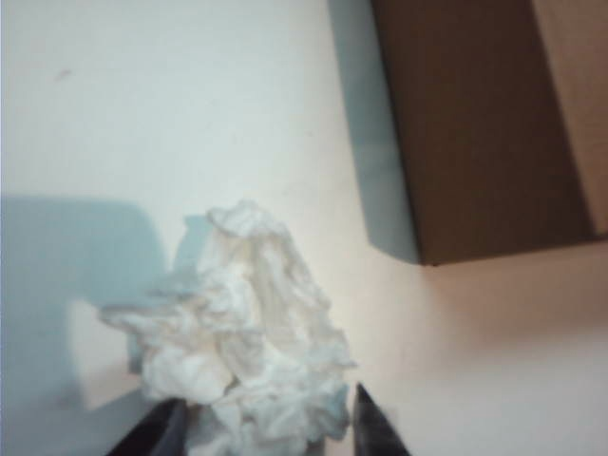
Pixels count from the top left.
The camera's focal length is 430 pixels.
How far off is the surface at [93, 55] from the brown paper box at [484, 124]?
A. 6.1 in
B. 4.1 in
B.

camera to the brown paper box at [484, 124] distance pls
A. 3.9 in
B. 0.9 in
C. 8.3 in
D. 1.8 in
A.

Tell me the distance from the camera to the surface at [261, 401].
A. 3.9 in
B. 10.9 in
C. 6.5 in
A.

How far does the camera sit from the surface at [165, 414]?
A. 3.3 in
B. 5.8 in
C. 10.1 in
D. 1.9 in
A.

